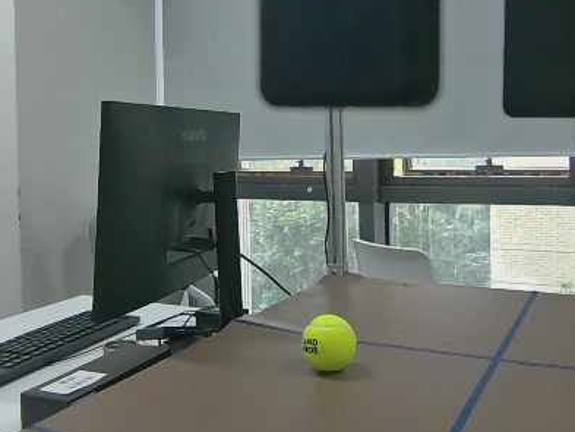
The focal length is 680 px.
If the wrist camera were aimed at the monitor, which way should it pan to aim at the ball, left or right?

Right.

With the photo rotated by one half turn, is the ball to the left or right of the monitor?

Left.

